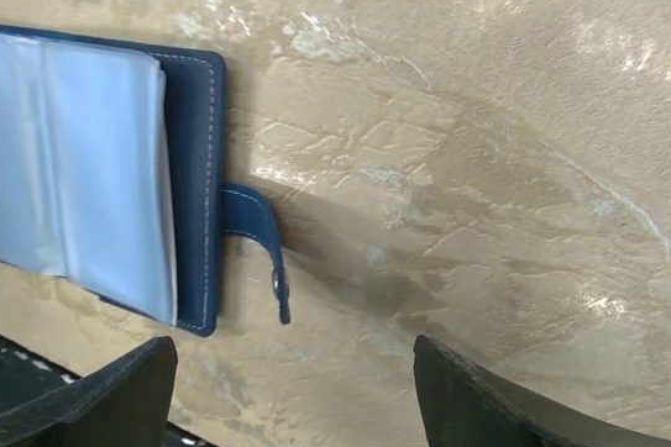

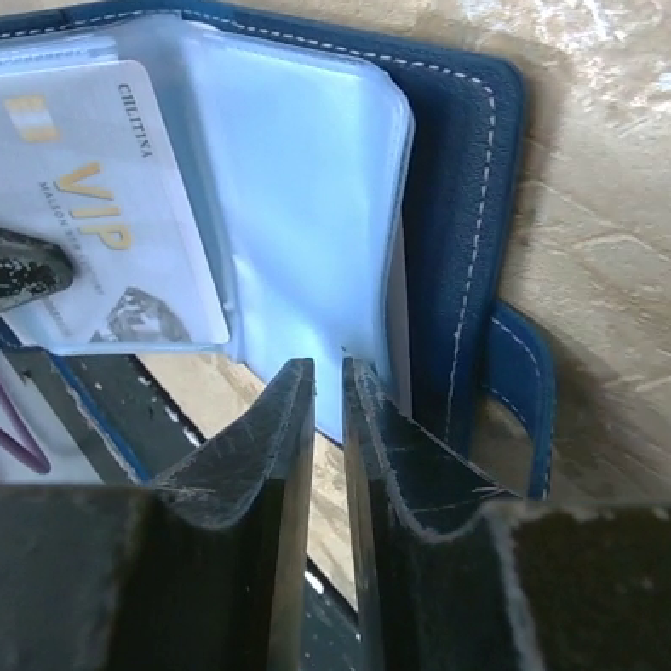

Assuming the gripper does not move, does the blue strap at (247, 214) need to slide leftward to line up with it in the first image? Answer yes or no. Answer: no
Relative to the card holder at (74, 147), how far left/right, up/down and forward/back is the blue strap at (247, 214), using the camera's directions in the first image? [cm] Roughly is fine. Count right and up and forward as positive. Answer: 6, -3, -1
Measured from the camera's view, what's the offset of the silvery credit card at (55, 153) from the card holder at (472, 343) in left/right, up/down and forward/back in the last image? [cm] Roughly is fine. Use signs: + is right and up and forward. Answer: -9, 4, 2
